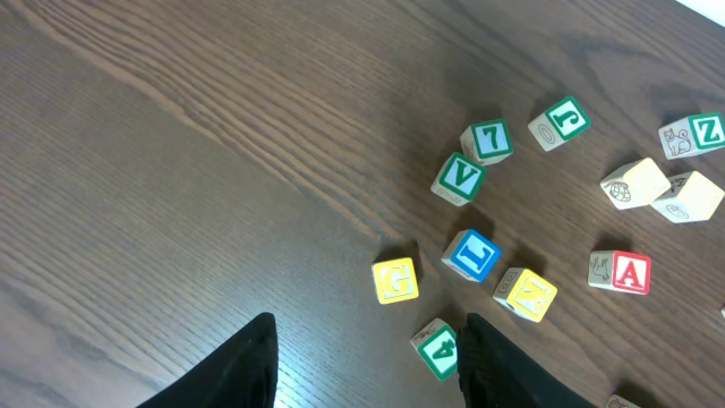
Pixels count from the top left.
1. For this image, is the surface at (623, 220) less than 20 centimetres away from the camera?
no
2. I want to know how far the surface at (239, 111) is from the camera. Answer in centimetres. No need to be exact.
roughly 32 centimetres
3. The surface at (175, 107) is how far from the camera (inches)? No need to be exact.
roughly 13 inches
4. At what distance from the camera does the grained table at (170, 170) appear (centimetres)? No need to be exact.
roughly 31 centimetres
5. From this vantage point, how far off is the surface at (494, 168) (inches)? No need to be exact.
roughly 13 inches
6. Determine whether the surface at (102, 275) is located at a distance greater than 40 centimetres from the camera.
no
